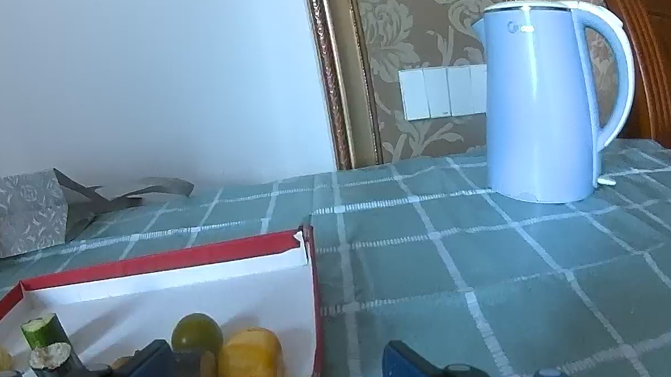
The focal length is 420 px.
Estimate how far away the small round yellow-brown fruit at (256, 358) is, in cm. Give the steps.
Real size ≈ 3.9 cm
Opposite edges: (218, 363), (282, 355)
Size in the image = √((282 - 218)² + (363 - 355)²) = 64 px
Depth = focal length × real size / size in the image = 420 × 3.9 / 64 = 25.6 cm
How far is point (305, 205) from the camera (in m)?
0.533
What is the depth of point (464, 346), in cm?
24.3
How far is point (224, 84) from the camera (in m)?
0.763
